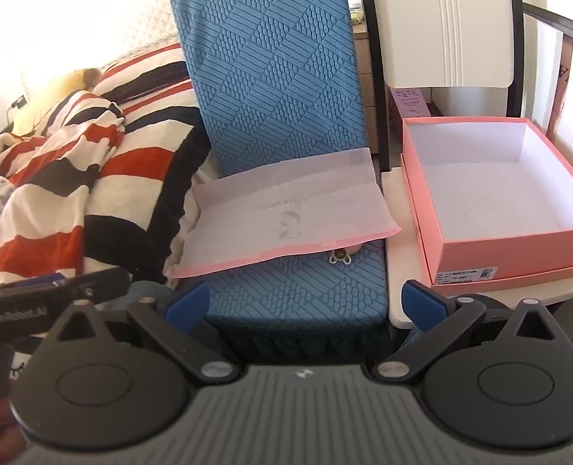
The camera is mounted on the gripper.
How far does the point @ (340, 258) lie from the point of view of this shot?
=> 18.3 inches
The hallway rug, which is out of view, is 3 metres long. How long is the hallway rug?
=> 3 metres
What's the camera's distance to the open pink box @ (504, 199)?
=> 17.5 inches
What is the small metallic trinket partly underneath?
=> The pale pink sheet
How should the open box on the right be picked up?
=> By its sides, keeping it level
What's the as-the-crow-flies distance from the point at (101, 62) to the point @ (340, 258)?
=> 71.6 inches
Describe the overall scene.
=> A gripper's dark jaws with blue tips reach toward a blue quilted seat with a pale pink sheet lying on it. A striped blanket in white, black and rust is draped on the left, and an open, empty pink box with a white inside sits on the right.
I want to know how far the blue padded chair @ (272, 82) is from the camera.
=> 21.5 inches
